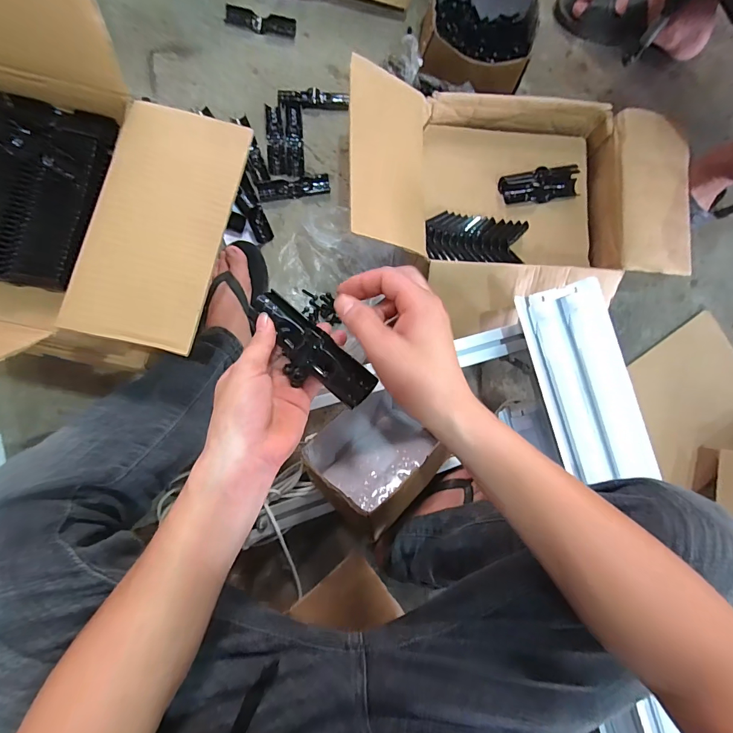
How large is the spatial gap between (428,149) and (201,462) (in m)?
0.606

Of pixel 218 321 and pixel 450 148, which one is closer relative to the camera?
pixel 218 321

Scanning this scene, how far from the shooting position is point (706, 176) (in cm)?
70.0

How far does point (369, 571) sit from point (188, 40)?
3.146 feet

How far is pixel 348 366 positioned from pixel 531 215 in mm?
523

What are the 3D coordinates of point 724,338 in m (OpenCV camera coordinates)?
(0.699, -0.055, 0.757)

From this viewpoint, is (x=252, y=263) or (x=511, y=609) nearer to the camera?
(x=511, y=609)

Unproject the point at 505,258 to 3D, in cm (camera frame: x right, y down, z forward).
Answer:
(22.2, -17.3, 62.3)

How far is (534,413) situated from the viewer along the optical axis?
23.31 inches

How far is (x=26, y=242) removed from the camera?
45.1 cm

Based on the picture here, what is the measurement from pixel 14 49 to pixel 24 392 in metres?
0.614

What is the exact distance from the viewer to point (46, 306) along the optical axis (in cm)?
45.9

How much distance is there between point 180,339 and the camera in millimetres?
394

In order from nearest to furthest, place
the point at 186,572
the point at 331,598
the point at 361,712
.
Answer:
the point at 186,572 < the point at 361,712 < the point at 331,598

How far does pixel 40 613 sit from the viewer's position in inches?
10.00

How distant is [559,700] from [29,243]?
70.5cm

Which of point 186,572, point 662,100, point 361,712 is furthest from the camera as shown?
point 662,100

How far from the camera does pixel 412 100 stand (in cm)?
60.3

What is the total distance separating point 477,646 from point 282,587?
398 mm

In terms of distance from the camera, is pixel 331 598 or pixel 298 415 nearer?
pixel 298 415

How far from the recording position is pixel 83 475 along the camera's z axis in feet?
1.051

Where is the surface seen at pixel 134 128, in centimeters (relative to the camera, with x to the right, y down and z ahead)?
(-25.3, -25.9, 42.2)

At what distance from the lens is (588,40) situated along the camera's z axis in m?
0.829
